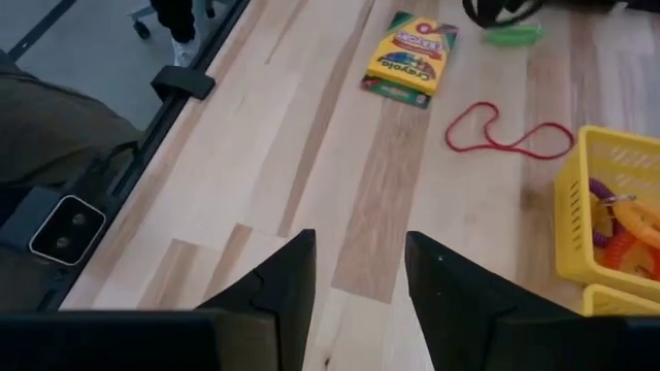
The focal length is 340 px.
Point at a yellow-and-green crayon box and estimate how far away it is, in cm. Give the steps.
Position in the image: (408, 60)
Endpoints: (378, 45), (443, 70)
Span in the image = sqrt((443 - 378)^2 + (70 - 45)^2) = 70 px
Real span: about 7.1 cm
Distance = focal length * real span / span in the image = 340 * 7.1 / 70 = 34.5 cm
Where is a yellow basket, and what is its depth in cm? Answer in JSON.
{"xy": [615, 156], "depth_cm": 25.4}
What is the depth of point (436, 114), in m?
0.320
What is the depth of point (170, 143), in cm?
30.6
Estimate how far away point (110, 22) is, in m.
1.583
